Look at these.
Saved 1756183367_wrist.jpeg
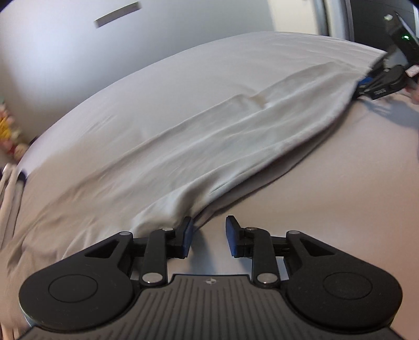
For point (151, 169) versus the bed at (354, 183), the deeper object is point (151, 169).
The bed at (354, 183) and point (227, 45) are 0.811 meters apart.
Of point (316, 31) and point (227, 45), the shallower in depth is point (227, 45).
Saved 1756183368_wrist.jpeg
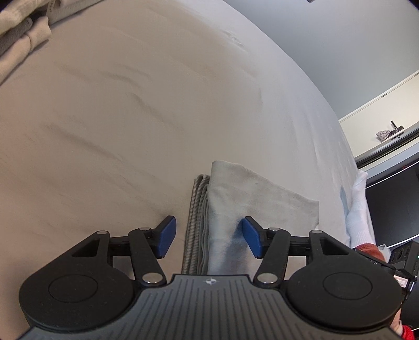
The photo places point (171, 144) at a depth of 0.185 meters.
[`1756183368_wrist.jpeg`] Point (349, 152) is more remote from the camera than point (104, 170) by 0.797 meters.
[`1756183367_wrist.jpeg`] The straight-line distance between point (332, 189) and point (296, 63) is 0.394 meters.
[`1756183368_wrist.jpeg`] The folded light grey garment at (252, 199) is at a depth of 0.197 meters.
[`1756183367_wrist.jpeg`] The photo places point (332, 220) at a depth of 0.132 meters.
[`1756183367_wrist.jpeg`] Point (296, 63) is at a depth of 0.395 meters.
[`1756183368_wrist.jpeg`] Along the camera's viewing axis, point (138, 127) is 0.168 meters out.
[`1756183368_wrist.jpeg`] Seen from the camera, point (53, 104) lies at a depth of 0.120 meters.
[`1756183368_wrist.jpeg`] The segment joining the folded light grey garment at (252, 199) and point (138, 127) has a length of 0.132 meters.
